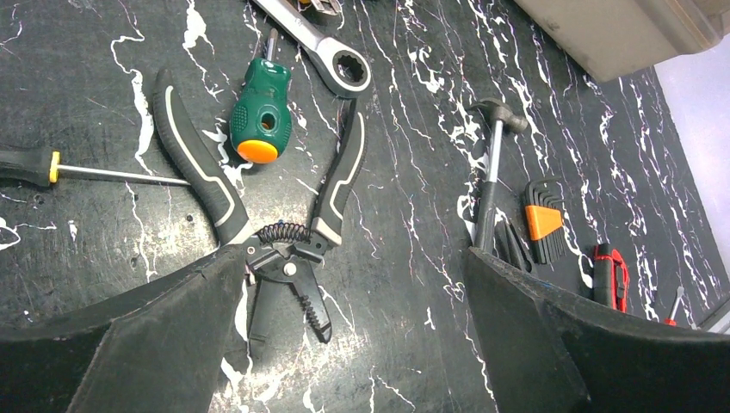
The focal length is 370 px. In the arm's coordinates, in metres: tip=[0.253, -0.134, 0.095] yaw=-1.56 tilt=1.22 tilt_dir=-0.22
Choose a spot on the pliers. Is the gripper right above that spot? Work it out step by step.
Pliers: pixel (280, 266)
Spot straight below the gripper: (285, 272)
Gap right in the picture ≈ -0.003 m
Gap up in the picture ≈ 0.003 m
Picture right, in the arm's axes = (cos(yaw), sin(yaw)) = (cos(-1.56), sin(-1.56)) = (0.011, -1.000)
Picture up, in the arm's axes = (-sin(yaw), cos(yaw)) = (1.000, 0.011)
Move = gap right · picture right + gap up · picture up = -0.003 · (0.011, -1.000) + 0.003 · (1.000, 0.011) = (0.003, 0.003) m
Target = tip + move = (0.253, -0.134) + (0.003, 0.003) = (0.256, -0.131) m
Length of the move = √(0.003² + 0.003²) = 0.004 m
Lined up (within 0.02 m)? 0.004 < 0.02, so yes
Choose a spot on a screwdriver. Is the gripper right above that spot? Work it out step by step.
Screwdriver: pixel (259, 116)
Spot straight below the gripper: (285, 272)
Gap right in the picture ≈ -0.029 m
Gap up in the picture ≈ 0.077 m
Picture right, in the arm's axes = (cos(yaw), sin(yaw)) = (cos(-1.56), sin(-1.56)) = (0.011, -1.000)
Picture up, in the arm's axes = (-sin(yaw), cos(yaw)) = (1.000, 0.011)
Move = gap right · picture right + gap up · picture up = -0.029 · (0.011, -1.000) + 0.077 · (1.000, 0.011) = (0.077, 0.030) m
Target = tip + move = (0.253, -0.134) + (0.077, 0.030) = (0.330, -0.104) m
Length of the move = √(0.077² + 0.030²) = 0.083 m
Lined up (within 0.02 m)? 0.083 ≥ 0.02, so no
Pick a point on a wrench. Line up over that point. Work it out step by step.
Wrench: pixel (341, 64)
Spot straight below the gripper: (285, 272)
Gap right in the picture ≈ 0.035 m
Gap up in the picture ≈ 0.154 m
Picture right, in the arm's axes = (cos(yaw), sin(yaw)) = (cos(-1.56), sin(-1.56)) = (0.011, -1.000)
Picture up, in the arm's axes = (-sin(yaw), cos(yaw)) = (1.000, 0.011)
Move = gap right · picture right + gap up · picture up = 0.035 · (0.011, -1.000) + 0.154 · (1.000, 0.011) = (0.154, -0.033) m
Target = tip + move = (0.253, -0.134) + (0.154, -0.033) = (0.407, -0.167) m
Length of the move = √(0.154² + (-0.033)²) = 0.157 m
Lined up before the move (within 0.02 m)? 0.157 ≥ 0.02, so no
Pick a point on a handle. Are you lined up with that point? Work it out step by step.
Handle: pixel (183, 144)
Spot straight below the gripper: (285, 272)
Gap right in the picture ≈ -0.061 m
Gap up in the picture ≈ 0.061 m
Picture right, in the arm's axes = (cos(yaw), sin(yaw)) = (cos(-1.56), sin(-1.56)) = (0.011, -1.000)
Picture up, in the arm's axes = (-sin(yaw), cos(yaw)) = (1.000, 0.011)
Move = gap right · picture right + gap up · picture up = -0.061 · (0.011, -1.000) + 0.061 · (1.000, 0.011) = (0.060, 0.062) m
Target = tip + move = (0.253, -0.134) + (0.060, 0.062) = (0.313, -0.072) m
Length of the move = √(0.060² + 0.062²) = 0.086 m
Lined up (within 0.02 m)? 0.086 ≥ 0.02, so no
